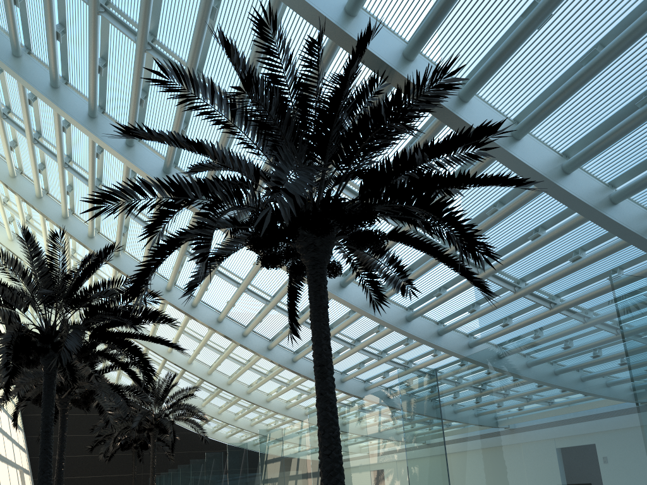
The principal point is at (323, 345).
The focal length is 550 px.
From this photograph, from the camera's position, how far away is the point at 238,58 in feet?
20.2

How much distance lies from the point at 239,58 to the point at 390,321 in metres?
8.34

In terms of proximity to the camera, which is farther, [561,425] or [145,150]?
[145,150]

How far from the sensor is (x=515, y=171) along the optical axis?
8.08m

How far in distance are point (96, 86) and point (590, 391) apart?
436 inches

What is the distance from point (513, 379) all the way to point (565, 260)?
6.46 metres

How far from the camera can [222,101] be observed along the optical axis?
6017 mm

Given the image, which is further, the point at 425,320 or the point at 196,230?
the point at 425,320

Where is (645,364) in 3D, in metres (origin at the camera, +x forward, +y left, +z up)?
(3.56, -2.08, -0.13)

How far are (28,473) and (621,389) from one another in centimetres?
3189

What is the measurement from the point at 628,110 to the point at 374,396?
17.0ft

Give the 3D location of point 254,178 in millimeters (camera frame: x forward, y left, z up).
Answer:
(6575, 818, 1989)

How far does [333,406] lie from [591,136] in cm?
553

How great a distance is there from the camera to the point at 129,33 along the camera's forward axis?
377 inches

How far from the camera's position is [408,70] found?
7.48 metres

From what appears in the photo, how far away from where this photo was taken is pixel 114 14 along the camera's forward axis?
949cm

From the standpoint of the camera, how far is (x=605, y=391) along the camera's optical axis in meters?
4.26

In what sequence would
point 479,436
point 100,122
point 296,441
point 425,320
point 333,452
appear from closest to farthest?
point 479,436 < point 333,452 < point 296,441 < point 100,122 < point 425,320

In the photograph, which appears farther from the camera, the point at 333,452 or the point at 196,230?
the point at 333,452

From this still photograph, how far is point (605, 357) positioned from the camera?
4.27 meters

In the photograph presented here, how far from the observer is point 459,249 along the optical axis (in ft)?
19.3

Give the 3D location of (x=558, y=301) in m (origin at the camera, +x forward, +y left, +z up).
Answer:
(11.84, -5.06, 0.93)

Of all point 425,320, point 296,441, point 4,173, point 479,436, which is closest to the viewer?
point 479,436
